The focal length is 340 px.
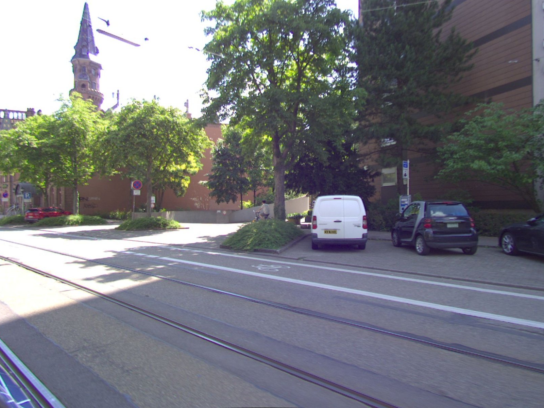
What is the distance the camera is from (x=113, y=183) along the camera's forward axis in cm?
4135

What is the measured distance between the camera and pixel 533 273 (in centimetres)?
714

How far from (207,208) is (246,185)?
13.3 metres

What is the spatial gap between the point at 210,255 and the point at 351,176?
9.80 metres

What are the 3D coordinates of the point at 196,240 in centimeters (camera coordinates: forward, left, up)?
(1499, 338, -157)

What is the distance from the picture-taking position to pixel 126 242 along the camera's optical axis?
1511cm

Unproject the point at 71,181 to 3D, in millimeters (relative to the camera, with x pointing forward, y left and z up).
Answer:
(29996, 17943, 1975)

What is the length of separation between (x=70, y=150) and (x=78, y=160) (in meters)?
4.70

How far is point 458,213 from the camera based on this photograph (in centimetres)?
970

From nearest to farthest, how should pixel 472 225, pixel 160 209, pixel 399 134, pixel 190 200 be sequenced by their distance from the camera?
pixel 472 225 → pixel 399 134 → pixel 160 209 → pixel 190 200

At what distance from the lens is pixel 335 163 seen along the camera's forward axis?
60.4 ft

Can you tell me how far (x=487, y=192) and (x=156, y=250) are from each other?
1623 cm

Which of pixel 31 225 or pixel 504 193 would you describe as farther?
pixel 31 225

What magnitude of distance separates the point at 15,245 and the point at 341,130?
13921 millimetres

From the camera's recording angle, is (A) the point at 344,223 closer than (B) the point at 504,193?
Yes

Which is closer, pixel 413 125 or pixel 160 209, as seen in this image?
pixel 413 125

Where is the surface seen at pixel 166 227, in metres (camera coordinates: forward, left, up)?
(21.50, 6.71, -1.44)

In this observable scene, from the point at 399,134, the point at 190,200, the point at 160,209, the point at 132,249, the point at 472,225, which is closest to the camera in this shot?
the point at 472,225

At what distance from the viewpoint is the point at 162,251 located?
11.4m

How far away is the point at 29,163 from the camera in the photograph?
29060 mm

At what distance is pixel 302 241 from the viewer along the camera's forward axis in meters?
13.5

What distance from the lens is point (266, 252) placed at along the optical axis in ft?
34.6

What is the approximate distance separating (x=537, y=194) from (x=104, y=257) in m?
16.0
